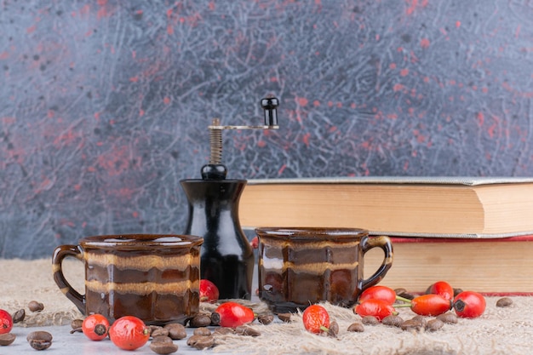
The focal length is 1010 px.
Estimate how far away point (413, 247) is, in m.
0.699
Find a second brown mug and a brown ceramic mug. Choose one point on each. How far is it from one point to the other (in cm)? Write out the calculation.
Second brown mug: pixel (315, 266), depth ≈ 59.8 cm
Brown ceramic mug: pixel (135, 277), depth ≈ 54.9 cm
Offset in the image plane ≈ 10.0 cm
Depth offset = 59.8 − 54.9 = 4.9 cm
Straight-line distance = √(offset in the image plane² + depth offset²) = √(10.0² + 4.9²) = 11.1 cm
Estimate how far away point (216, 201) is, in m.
0.658
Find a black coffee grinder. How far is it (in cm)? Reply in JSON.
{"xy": [223, 216], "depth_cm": 65.8}
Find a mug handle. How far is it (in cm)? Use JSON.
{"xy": [60, 276], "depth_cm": 57.5}
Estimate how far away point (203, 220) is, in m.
0.658
